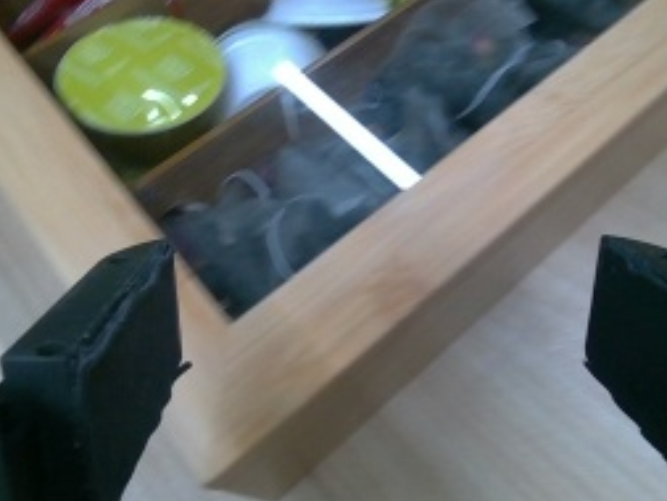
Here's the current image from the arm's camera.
<question>Depth to the box near (512, 191), please. Measure in cm. No need to be exact. Don't use digits.</question>
<answer>Fourteen centimetres.</answer>
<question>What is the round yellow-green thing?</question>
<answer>It looks like a round tin or container with a shiny patterned yellow-green top.</answer>
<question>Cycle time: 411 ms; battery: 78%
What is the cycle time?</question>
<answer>411 ms</answer>
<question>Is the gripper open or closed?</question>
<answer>It is open.</answer>
<question>So how far is the box near (512, 191) from the surface at (431, 425)? Measure in cm. No need to be exact. Don't use digits.</question>
<answer>Nine centimetres.</answer>
<question>Next: the surface at (431, 425) or the surface at (312, 338), which is closer to the camera?</question>
<answer>The surface at (312, 338).</answer>
<question>So how far away from us is the surface at (660, 88) in this picture? Measure in cm. No need to be exact. Don't use digits.</question>
<answer>Fifteen centimetres.</answer>
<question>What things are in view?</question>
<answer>A wooden box with compartments, a round yellow-green item, white round items, something red, dark packets under a clear cover, and two black gripper jaws on a pale surface.</answer>
